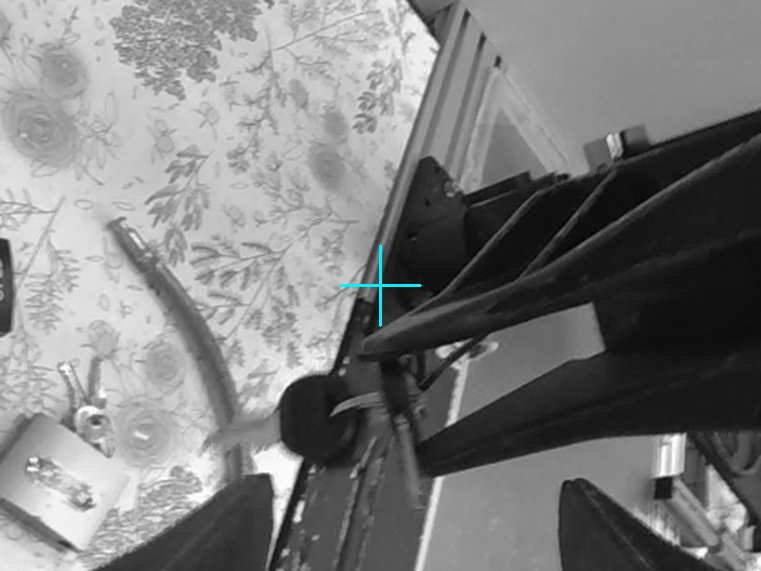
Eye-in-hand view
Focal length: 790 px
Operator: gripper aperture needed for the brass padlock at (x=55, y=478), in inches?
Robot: 2.2 inches
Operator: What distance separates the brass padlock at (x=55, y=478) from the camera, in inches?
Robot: 14.6 inches
